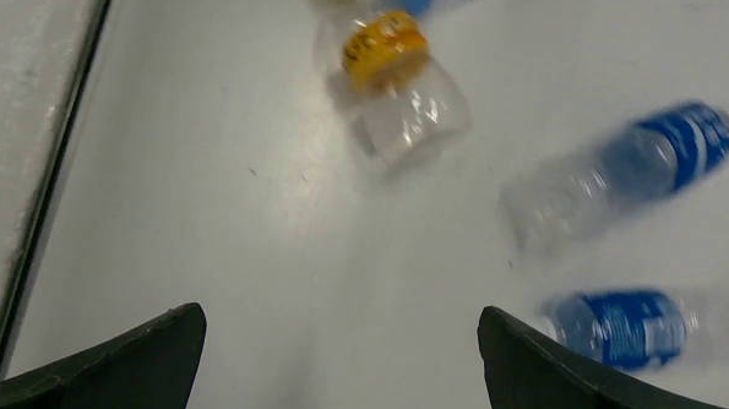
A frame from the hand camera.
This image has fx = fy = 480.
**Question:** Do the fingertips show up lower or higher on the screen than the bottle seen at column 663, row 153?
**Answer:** lower

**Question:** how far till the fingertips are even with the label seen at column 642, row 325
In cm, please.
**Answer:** 9.5

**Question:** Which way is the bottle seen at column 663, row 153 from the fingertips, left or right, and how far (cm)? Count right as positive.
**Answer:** 22.4

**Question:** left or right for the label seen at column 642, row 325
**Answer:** right

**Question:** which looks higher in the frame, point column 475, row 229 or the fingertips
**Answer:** point column 475, row 229

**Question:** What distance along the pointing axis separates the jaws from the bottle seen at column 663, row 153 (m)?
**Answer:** 0.196

